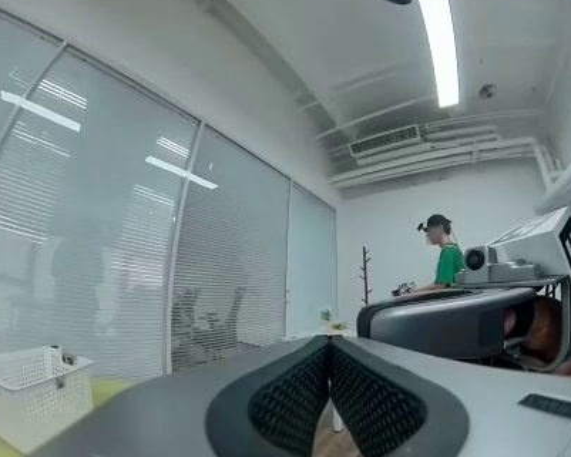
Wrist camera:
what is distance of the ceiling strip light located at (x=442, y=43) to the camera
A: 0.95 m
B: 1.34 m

A

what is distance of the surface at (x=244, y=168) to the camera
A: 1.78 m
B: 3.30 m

A

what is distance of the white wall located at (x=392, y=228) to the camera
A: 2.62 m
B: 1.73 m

A

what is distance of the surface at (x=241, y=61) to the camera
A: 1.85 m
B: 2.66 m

A

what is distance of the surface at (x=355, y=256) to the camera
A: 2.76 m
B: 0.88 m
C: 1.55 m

A

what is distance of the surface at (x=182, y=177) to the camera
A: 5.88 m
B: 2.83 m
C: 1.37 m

C

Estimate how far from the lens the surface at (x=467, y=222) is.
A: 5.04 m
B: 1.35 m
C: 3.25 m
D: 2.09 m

D

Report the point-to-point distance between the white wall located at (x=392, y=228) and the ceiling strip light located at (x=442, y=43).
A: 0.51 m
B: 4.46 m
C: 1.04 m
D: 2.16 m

D

